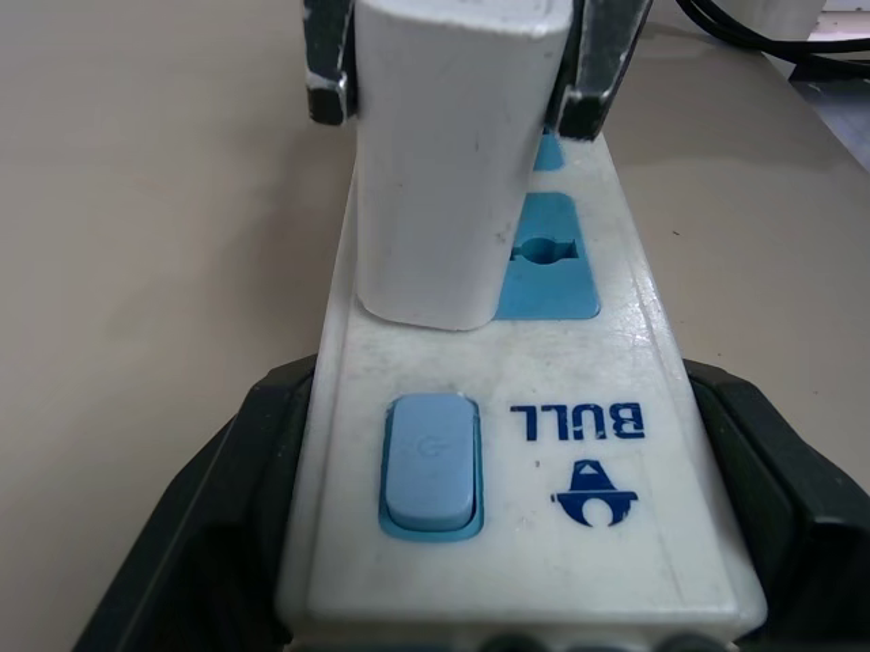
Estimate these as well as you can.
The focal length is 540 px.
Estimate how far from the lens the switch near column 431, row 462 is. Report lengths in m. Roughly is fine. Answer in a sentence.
The camera is separated from the switch near column 431, row 462 by 0.07 m.
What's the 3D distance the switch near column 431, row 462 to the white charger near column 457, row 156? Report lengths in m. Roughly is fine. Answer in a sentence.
The distance from the switch near column 431, row 462 to the white charger near column 457, row 156 is 0.04 m.
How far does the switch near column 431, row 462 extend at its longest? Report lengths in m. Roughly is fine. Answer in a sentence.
In real life, the switch near column 431, row 462 is about 0.02 m long.
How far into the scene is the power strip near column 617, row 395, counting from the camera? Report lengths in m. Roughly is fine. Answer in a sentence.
The camera sees the power strip near column 617, row 395 at a depth of 0.08 m.
